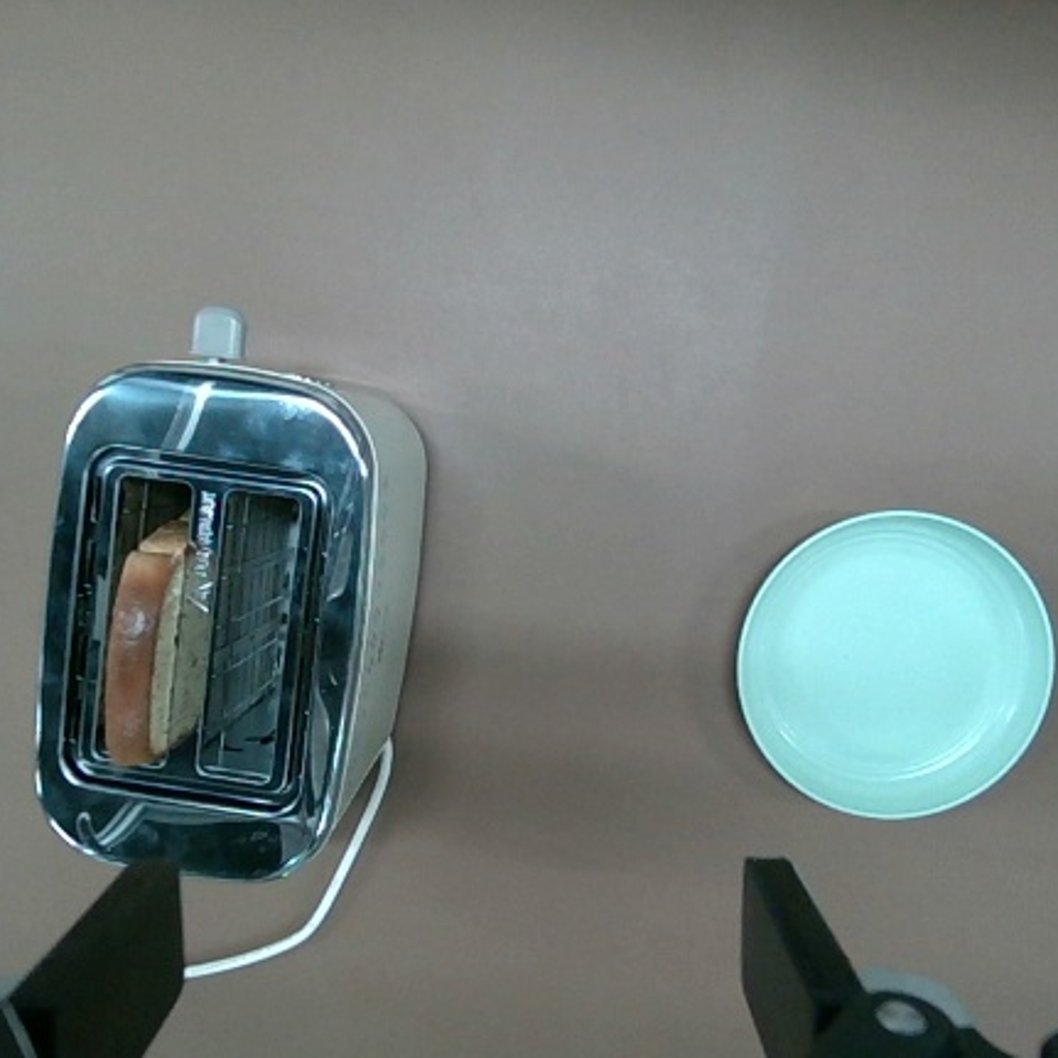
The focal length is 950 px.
- the mint plate at (897, 666) distance from the toaster at (227, 619) (millimetres): 417
- further back: the toaster or the mint plate: mint plate
- breadth of the mint plate (millimetres): 200
